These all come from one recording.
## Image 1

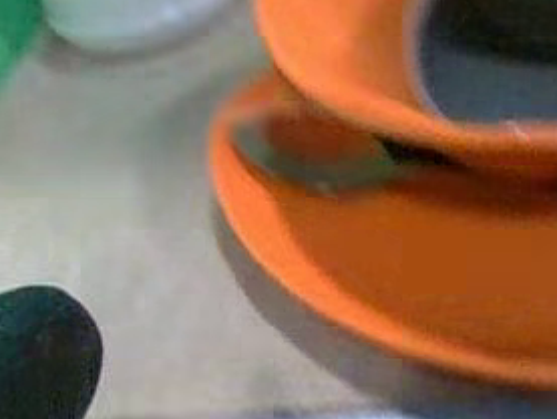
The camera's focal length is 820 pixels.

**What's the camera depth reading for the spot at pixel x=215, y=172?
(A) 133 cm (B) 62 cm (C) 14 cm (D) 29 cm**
D

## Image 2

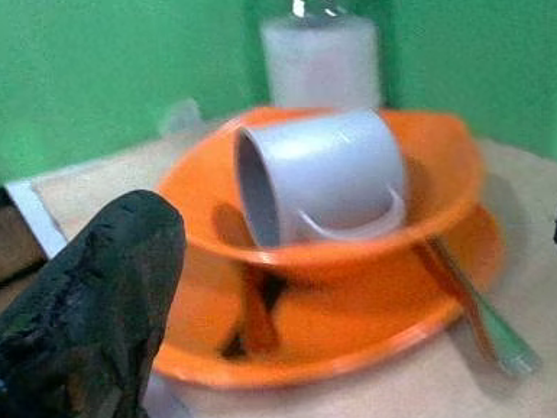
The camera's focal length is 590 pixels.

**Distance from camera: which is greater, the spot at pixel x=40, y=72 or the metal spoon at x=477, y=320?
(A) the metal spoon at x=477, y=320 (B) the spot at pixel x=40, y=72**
B

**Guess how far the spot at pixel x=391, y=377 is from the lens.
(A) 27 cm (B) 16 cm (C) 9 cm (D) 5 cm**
A

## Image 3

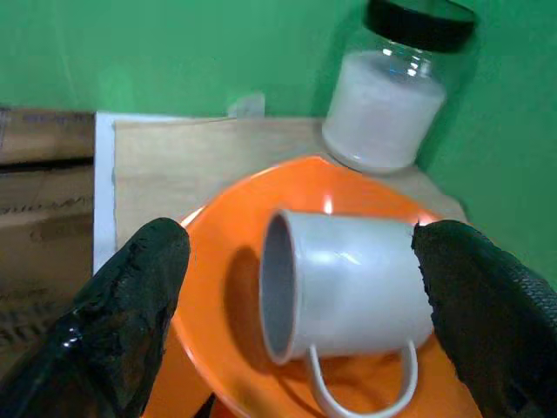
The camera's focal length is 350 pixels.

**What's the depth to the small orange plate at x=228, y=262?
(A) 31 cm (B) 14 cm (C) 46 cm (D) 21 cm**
D

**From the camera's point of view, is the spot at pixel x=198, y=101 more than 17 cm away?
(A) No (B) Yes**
B

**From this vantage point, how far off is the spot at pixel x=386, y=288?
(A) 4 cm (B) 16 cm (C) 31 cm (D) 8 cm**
B

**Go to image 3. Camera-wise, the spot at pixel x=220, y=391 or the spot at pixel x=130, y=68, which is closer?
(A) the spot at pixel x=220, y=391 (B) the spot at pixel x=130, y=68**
A

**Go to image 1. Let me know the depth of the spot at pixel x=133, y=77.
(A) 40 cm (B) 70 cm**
A

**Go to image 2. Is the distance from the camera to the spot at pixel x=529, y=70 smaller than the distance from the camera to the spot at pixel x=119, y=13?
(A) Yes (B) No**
A

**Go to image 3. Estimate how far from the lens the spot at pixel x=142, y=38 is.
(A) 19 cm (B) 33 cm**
B

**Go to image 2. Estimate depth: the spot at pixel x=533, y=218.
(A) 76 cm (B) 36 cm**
B

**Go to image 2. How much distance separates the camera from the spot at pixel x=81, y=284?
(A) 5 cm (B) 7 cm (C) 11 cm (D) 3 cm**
B

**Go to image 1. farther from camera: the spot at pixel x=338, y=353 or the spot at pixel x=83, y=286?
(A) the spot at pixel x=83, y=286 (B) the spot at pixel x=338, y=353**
A

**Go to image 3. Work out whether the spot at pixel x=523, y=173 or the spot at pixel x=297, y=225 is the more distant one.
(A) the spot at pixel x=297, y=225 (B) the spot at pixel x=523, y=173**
B

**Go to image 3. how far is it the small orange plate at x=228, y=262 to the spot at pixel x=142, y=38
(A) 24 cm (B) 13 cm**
A

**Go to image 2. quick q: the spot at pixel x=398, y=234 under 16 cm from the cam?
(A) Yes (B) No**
B

